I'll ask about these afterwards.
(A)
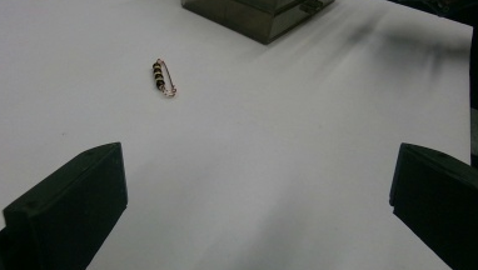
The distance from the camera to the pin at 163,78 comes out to 23 cm.
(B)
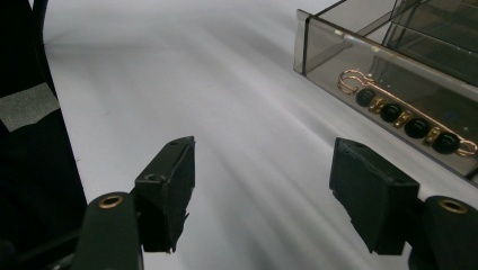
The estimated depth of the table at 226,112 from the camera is 20 cm.
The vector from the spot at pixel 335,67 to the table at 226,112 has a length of 11 cm.
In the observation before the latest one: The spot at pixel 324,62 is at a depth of 31 cm.
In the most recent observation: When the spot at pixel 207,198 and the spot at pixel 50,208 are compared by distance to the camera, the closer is the spot at pixel 207,198.
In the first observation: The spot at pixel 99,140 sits 19 cm from the camera.
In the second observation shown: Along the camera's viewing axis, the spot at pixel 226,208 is 14 cm out.
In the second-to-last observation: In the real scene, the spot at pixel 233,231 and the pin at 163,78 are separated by 15 cm, point to point.
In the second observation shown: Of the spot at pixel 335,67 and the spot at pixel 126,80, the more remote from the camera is the spot at pixel 126,80.
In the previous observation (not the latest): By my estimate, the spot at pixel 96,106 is 21 cm from the camera.
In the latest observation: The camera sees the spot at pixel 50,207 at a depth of 22 cm.
